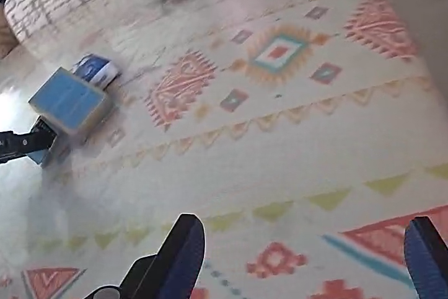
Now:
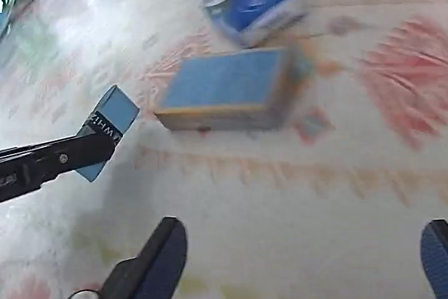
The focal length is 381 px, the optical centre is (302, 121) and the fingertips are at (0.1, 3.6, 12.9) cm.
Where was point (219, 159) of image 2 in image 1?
[69, 171]
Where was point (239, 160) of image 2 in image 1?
[78, 169]
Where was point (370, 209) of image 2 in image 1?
[140, 170]
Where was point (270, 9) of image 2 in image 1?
[97, 73]
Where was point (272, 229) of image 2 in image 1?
[92, 198]
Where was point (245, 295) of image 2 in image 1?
[78, 239]
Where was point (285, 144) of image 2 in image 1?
[101, 151]
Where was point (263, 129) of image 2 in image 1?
[91, 147]
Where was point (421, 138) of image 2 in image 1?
[171, 123]
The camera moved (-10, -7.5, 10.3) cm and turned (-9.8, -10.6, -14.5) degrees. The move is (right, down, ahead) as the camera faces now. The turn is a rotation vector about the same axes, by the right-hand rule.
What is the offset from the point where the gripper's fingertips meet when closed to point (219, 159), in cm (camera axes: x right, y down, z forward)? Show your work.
In image 1: (69, 171)
Lens distortion: large, but it mostly cancels out here
Without the rotation = (69, 171) rotated by (9.8, 10.6, 14.5) degrees = (159, 58)
Shift in y = 58 - 159 = -101 px
Pixels from centre = 58 - 121 = -63 px
Depth = (focal length · move down - pixels from centre · move ahead) / shift = (381 · (-7.5) - (-63) · 10.3) / (-101) = (-2857.5 - (-648.9)) / (-101) = -2208.6 / (-101) = 21.9 cm
Right of the camera = (x - centre x) · depth / focal length = (219 - 302) · 21.9 / 381 = -4.8 cm
Down from the camera = (y - centre y) · depth / focal length = (159 - 121) · 21.9 / 381 = 2.2 cm
From the fingertips = (right, down, depth) - fingertips = (-4.8, 2.2, 21.9) - (0.1, 3.6, 12.9) = (-4.9, -1.4, 9.0) cm
Between the fingers? no
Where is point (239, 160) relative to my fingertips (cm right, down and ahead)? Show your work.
In image 1: (78, 169)
Lens distortion: large, but it mostly cancels out here
Without the rotation = (78, 169) rotated by (9.8, 10.6, 14.5) degrees = (167, 58)
Shift in y = 58 - 160 = -102 px
Pixels from centre = 58 - 121 = -63 px
Depth = (focal length · move down - pixels from centre · move ahead) / shift = (381 · (-7.5) - (-63) · 10.3) / (-102) = (-2857.5 - (-648.9)) / (-102) = -2208.6 / (-102) = 21.7 cm
Right of the camera = (x - centre x) · depth / focal length = (239 - 302) · 21.7 / 381 = -3.6 cm
Down from the camera = (y - centre y) · depth / focal length = (160 - 121) · 21.7 / 381 = 2.2 cm
From the fingertips = (right, down, depth) - fingertips = (-3.6, 2.2, 21.7) - (0.1, 3.6, 12.9) = (-3.7, -1.4, 8.8) cm
Between the fingers? no
